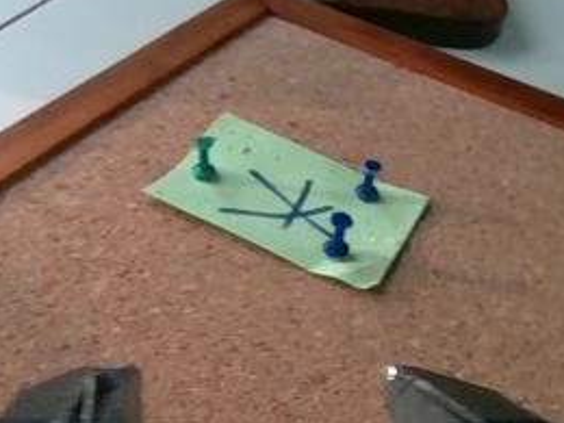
1. Which one is more distant from the lens: the reddish-brown tray at (430, 20) or the spot at (124, 222)?
The reddish-brown tray at (430, 20)
2. what depth is the spot at (111, 415) at
Measure in centimetres.
8.2 cm
3. What's the depth to the spot at (224, 231), in centimetres?
25.4 cm
4. camera to the spot at (16, 194) longer than camera to the spot at (341, 126)?
No
5. What's the depth of the spot at (74, 259) in this frame, in centimetres?
23.3 cm
